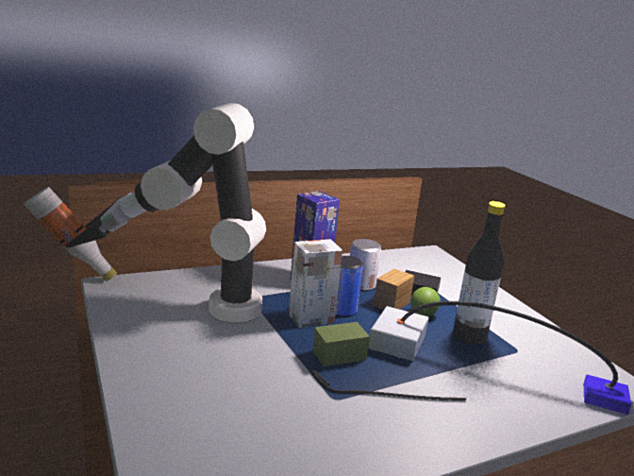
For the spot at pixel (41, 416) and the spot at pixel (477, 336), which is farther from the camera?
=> spot at pixel (41, 416)
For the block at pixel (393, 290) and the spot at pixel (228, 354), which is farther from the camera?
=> block at pixel (393, 290)
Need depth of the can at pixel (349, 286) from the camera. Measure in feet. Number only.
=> 4.1
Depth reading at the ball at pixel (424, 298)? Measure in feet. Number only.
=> 4.2
